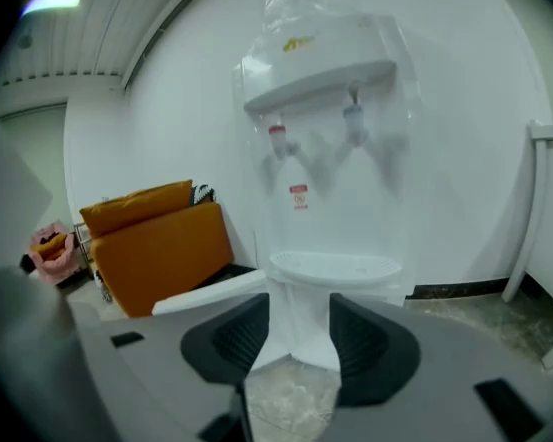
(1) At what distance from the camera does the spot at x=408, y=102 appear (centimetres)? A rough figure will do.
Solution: I'd say 12 cm.
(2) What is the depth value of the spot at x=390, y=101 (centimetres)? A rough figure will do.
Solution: About 13 cm from the camera.
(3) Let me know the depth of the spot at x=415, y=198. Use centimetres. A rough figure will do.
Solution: 15 cm.
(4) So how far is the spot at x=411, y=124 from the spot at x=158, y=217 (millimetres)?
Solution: About 891 mm apart.
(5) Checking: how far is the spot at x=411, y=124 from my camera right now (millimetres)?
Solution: Estimated at 124 mm.
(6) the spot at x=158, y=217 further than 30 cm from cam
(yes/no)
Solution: Yes
